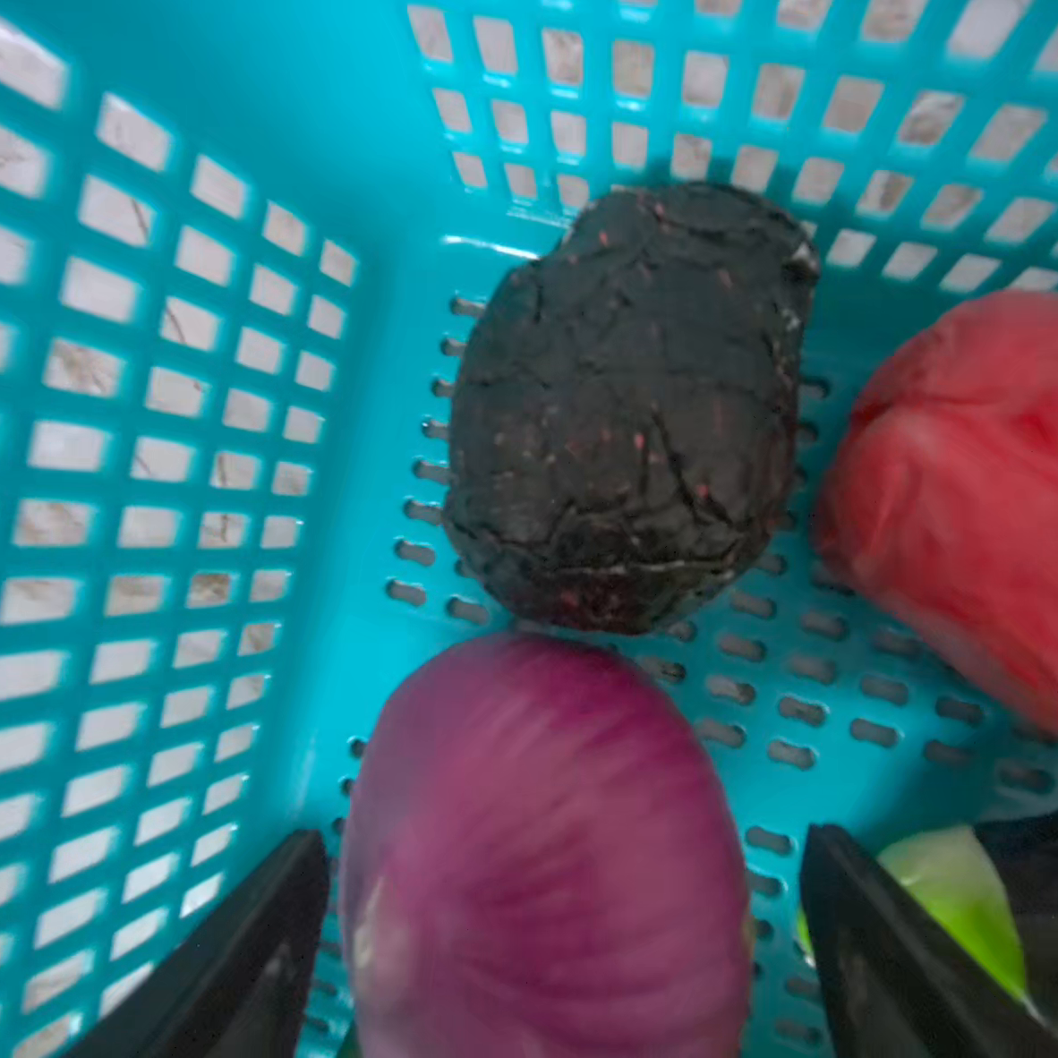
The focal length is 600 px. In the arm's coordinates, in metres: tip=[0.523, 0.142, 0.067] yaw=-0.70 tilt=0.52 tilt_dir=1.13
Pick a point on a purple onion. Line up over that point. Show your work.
Purple onion: pixel (550, 849)
Going straight down, the gripper lands at: (560, 858)
Offset right in the picture ≈ 0.002 m
Offset up in the picture ≈ 0.011 m
Picture right, in the arm's axes = (cos(yaw), sin(yaw)) = (cos(-0.70), sin(-0.70)) = (0.765, -0.644)
Picture up, in the arm's axes = (-sin(yaw), cos(yaw)) = (0.644, 0.765)
Move = offset right × picture right + offset up × picture up = 0.002 × (0.765, -0.644) + 0.011 × (0.644, 0.765) = (0.009, 0.007) m
New position = tip + move = (0.523, 0.142) + (0.009, 0.007) = (0.532, 0.149) m
Distance to move = √(0.009² + 0.007²) = 0.011 m
Already lined up (within 0.02 m)? 0.011 < 0.02, so yes
